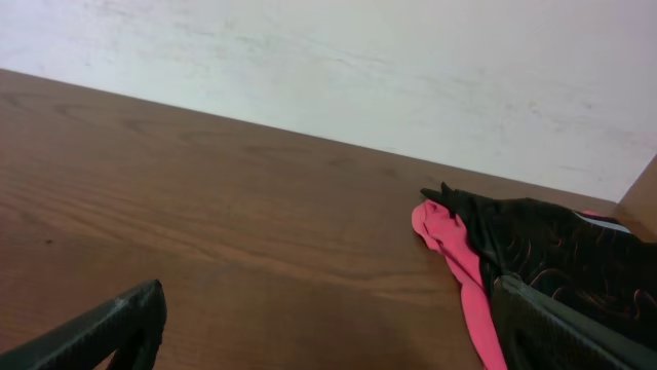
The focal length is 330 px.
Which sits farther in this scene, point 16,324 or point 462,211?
point 462,211

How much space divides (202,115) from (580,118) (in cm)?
64.9

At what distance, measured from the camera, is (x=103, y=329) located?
0.070 meters

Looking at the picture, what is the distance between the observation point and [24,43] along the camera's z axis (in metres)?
0.590

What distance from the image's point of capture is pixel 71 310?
0.250 m

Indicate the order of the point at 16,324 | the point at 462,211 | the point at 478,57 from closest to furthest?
1. the point at 16,324
2. the point at 462,211
3. the point at 478,57

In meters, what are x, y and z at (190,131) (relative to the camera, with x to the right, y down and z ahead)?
(-0.220, -0.085, 0.542)

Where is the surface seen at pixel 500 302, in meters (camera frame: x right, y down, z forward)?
(0.049, 0.033, 0.092)

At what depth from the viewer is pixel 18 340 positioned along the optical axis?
0.226 m

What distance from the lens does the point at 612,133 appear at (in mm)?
556

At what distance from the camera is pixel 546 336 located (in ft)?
0.239

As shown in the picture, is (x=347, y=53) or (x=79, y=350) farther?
(x=347, y=53)

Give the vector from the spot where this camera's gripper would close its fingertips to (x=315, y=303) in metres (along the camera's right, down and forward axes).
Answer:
(-0.009, 0.074, 0.207)

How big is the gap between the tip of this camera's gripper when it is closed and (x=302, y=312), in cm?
21.1

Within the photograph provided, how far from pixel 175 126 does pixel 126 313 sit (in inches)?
20.47

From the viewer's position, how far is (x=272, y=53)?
55.1cm

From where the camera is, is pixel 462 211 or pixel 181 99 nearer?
pixel 462 211

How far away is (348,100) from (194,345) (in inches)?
17.55

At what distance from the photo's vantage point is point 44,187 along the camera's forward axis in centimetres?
35.9

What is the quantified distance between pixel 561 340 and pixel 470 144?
0.578 meters

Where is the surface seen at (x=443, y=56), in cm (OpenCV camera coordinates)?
(18.8, -20.2, 52.6)

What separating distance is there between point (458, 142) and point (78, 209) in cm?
56.5

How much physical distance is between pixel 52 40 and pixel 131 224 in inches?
18.62

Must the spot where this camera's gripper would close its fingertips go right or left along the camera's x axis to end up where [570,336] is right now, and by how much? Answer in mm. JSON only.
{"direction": "right", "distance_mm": 49}

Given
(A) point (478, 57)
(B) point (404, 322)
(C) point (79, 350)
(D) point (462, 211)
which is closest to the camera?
(C) point (79, 350)

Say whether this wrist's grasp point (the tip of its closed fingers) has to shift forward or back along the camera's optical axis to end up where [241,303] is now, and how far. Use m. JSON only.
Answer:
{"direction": "forward", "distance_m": 0.190}

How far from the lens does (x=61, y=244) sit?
0.984 feet
